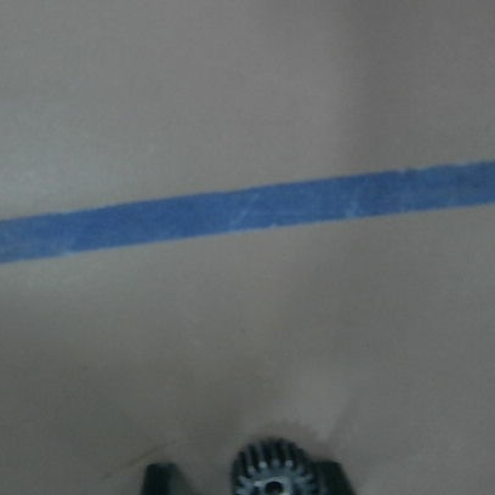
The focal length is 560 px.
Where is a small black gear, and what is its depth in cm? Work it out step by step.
Location: (274, 484)
Endpoints: (233, 492), (315, 476)
Span in the image = √((315 - 233)² + (492 - 476)²) = 84 px
Real span ≈ 2.2 cm
Distance = focal length × real span / span in the image = 560 × 2.2 / 84 = 14.7 cm
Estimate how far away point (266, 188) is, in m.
0.129
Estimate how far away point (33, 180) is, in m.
0.128
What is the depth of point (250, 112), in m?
0.124
